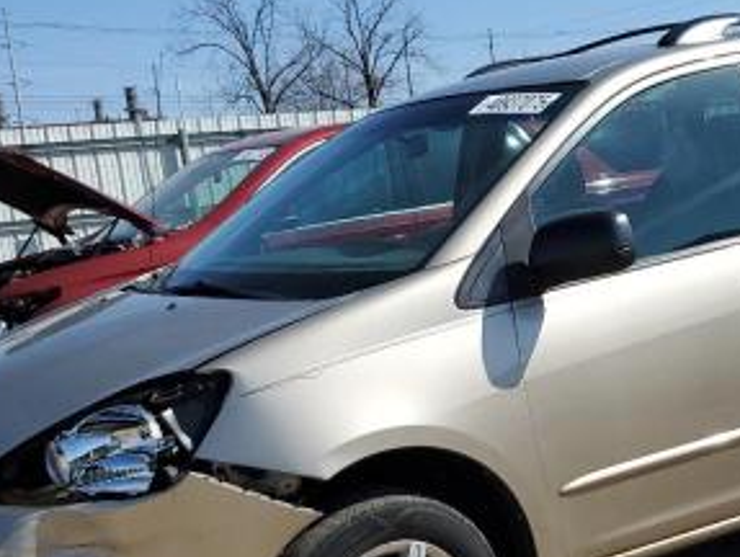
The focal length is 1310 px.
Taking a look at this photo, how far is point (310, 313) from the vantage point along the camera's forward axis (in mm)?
3642

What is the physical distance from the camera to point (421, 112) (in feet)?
15.5

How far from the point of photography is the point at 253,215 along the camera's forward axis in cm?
483

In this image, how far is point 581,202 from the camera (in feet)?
13.0

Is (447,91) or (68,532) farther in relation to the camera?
(447,91)

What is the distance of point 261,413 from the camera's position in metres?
3.37

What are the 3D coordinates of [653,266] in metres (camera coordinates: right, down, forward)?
(0.86, -0.04, 3.97)

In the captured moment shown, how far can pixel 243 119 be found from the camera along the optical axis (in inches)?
831

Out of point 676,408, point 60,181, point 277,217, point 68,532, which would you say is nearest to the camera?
point 68,532

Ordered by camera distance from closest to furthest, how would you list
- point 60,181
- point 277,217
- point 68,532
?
point 68,532 < point 277,217 < point 60,181

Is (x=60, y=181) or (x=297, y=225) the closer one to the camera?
(x=297, y=225)

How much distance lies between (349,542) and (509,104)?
1.62 meters

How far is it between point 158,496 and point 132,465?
0.36 ft

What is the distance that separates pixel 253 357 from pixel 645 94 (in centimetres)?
158

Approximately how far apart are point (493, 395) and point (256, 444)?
70 cm

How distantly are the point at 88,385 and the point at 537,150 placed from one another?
1.47m

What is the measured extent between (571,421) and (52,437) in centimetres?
141

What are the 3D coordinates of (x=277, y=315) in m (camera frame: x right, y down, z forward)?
(-0.25, 0.11, 3.70)

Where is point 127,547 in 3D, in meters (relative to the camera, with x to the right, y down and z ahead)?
(-0.59, 0.66, 3.25)

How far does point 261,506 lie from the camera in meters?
3.31

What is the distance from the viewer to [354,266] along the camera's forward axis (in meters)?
3.96

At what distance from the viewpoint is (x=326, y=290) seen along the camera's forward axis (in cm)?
383

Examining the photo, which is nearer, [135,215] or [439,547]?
[439,547]
